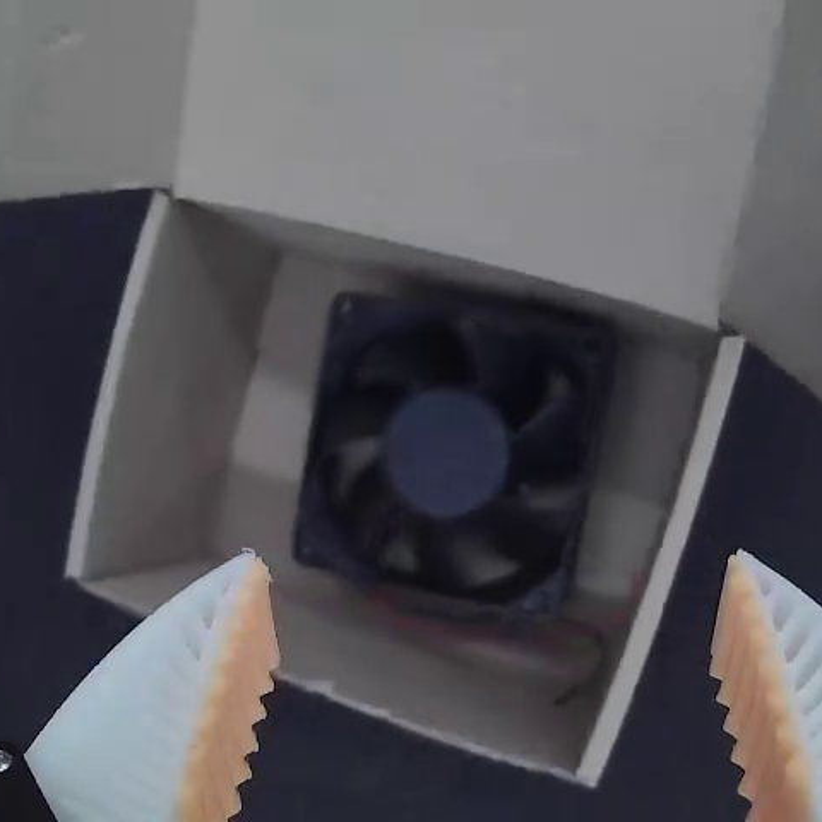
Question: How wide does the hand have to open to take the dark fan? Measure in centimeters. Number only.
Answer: 9.2

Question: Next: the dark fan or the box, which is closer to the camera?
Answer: box

